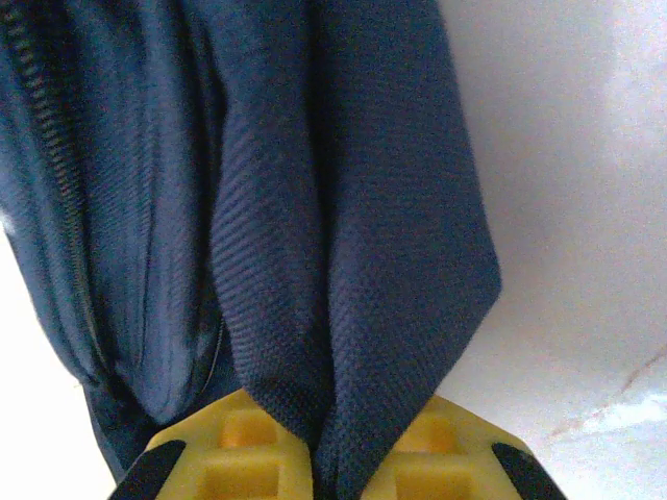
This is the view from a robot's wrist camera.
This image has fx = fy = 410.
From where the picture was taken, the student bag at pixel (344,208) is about 2.6 in away.
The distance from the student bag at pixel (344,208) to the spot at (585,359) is 2.5 in.
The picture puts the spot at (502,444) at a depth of 2.5 in.
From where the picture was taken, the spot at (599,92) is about 2.8 in away.
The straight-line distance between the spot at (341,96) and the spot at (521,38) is 1.5 in.
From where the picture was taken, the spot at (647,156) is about 2.7 in away.
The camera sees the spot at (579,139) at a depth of 2.9 in.
